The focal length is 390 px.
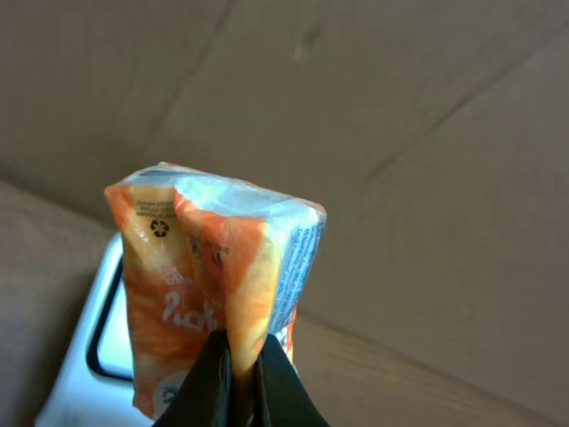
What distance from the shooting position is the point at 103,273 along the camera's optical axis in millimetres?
214

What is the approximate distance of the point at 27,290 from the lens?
0.838ft

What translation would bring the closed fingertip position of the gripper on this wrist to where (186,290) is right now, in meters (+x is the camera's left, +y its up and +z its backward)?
(0.016, 0.014, -0.004)

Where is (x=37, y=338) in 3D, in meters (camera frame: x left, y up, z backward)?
(0.167, -0.085, -0.244)

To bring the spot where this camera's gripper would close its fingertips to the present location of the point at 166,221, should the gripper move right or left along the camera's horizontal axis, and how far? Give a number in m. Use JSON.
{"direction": "left", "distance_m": 0.020}

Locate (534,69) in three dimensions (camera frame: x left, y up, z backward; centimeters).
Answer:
(-13.6, 7.9, -22.3)

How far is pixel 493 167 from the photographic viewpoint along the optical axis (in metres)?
0.268

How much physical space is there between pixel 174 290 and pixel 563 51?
0.237 metres

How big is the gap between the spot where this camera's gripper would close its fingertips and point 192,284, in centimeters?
2.2

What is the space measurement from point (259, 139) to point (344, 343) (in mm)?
256

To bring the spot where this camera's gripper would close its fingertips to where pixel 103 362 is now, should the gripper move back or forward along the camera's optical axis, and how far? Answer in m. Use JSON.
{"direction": "forward", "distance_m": 0.106}

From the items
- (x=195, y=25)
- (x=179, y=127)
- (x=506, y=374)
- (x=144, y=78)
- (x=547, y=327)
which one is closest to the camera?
(x=195, y=25)

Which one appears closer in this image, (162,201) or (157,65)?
(162,201)

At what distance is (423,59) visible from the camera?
0.220 m

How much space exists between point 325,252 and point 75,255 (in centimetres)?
20.7

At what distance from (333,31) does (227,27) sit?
0.058 metres

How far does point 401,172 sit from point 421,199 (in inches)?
1.25

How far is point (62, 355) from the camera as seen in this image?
248 millimetres

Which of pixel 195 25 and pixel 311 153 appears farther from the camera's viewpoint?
pixel 311 153

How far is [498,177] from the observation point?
27.4 centimetres

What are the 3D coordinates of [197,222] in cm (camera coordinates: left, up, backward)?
(1.9, -0.2, -8.4)

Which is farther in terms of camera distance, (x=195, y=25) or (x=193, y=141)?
(x=193, y=141)

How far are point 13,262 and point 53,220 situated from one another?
0.047 meters

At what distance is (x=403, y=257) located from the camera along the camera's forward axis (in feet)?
1.121

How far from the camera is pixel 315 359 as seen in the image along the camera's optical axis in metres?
0.380

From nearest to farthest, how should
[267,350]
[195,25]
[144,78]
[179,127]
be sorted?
[267,350] → [195,25] → [144,78] → [179,127]

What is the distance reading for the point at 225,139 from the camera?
0.262 m
